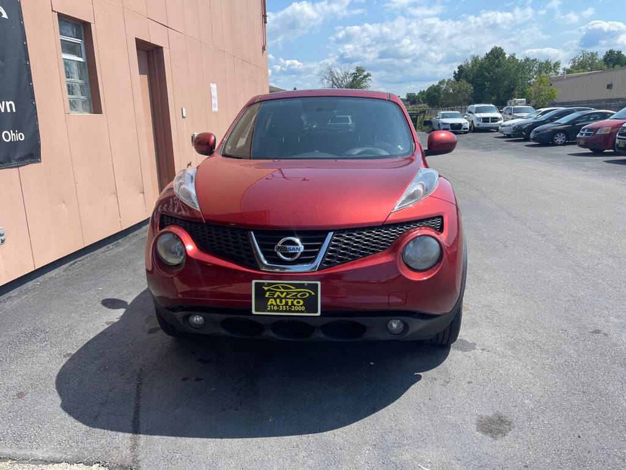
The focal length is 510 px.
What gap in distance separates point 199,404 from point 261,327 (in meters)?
0.56

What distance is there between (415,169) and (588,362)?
1.61 metres

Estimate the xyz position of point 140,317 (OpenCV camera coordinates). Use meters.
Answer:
(-1.35, 0.64, 3.99)

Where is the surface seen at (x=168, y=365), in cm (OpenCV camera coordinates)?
(-92, 83, 323)

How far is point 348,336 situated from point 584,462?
121cm

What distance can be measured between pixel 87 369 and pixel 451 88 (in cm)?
7557

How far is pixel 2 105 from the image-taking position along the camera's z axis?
416 cm

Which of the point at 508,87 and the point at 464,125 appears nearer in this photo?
the point at 464,125

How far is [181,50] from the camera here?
27.3 ft

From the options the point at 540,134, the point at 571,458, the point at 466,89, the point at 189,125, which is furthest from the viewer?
the point at 466,89

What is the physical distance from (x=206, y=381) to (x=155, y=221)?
100cm

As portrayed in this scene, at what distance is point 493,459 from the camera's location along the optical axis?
2.33 meters

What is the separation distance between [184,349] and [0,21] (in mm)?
3098

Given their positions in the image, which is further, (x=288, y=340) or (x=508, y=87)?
(x=508, y=87)

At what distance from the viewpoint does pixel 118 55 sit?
6289 mm

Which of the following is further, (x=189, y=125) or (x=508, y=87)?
(x=508, y=87)

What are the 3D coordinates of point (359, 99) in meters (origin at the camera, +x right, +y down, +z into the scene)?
(0.39, -1.14, 4.28)

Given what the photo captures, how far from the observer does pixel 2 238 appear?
4.27 m

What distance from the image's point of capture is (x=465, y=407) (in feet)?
9.00

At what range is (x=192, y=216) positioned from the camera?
283cm

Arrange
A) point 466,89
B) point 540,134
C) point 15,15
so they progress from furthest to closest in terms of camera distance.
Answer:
point 466,89 > point 540,134 > point 15,15

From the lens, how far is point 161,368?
3.20 metres

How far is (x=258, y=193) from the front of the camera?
9.38 ft
